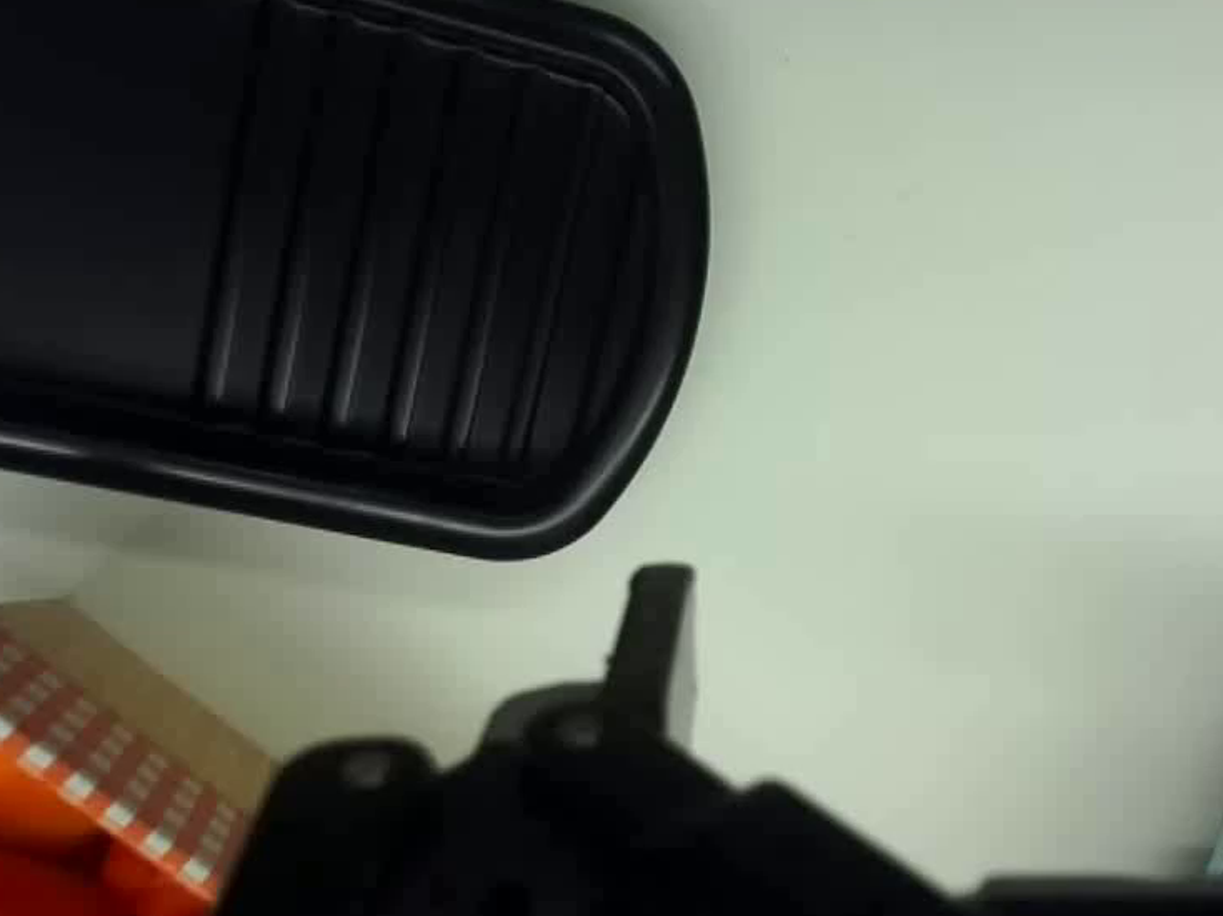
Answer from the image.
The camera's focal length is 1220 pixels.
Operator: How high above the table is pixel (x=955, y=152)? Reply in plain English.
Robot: Its height is 0.000 m.
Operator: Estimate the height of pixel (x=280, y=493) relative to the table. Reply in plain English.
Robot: It's 0.025 m up.
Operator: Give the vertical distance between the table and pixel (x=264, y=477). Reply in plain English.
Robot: It's 0.024 m up.
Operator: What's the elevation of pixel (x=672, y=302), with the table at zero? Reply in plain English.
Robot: It's 0.020 m up.
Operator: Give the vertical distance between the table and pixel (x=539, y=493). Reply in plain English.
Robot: Its height is 0.020 m.
